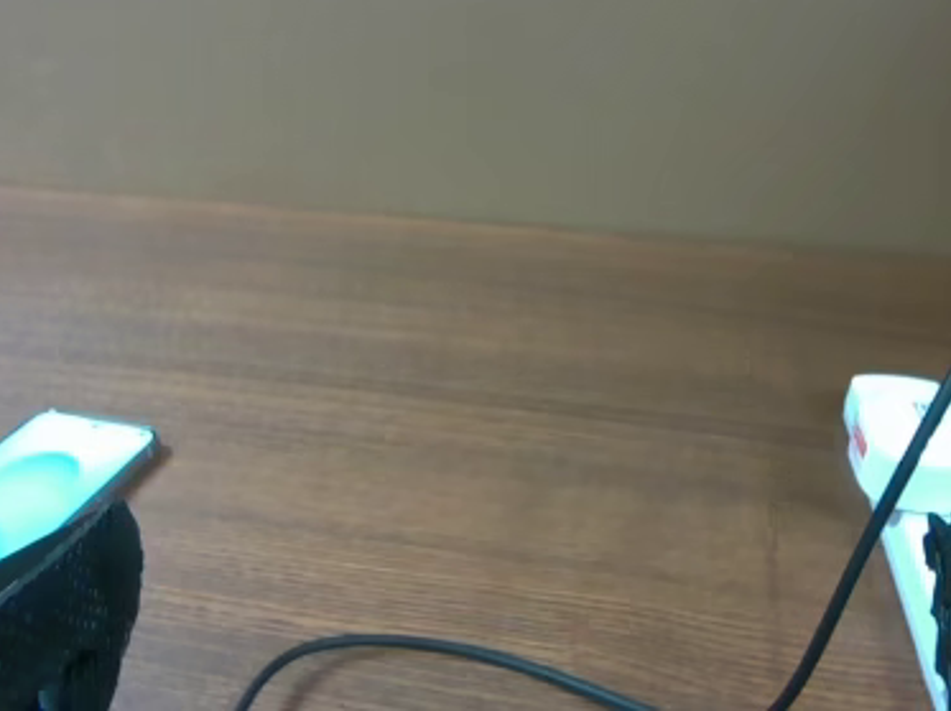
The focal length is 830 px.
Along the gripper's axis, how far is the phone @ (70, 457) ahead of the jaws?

22.4 centimetres in the pointing direction.

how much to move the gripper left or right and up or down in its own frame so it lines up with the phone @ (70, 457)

It's 21.3 centimetres to the left and 16.7 centimetres down in the gripper's frame.

